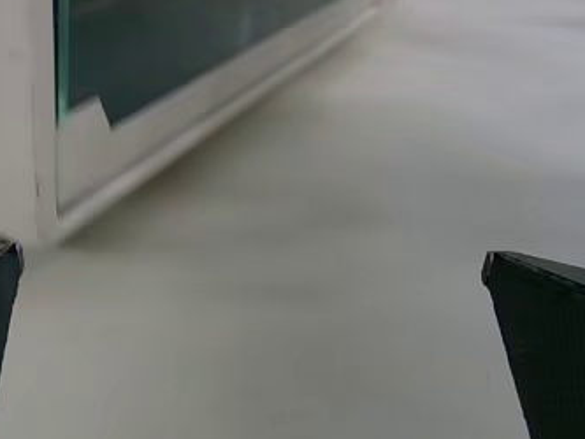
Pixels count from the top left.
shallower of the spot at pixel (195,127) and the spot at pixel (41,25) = the spot at pixel (41,25)
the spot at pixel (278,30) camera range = 28.3 cm
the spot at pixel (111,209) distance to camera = 24.5 cm
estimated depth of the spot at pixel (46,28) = 15.6 cm
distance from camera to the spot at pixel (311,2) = 30.6 cm
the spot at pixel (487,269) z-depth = 10.9 cm
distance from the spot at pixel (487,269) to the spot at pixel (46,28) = 11.1 cm
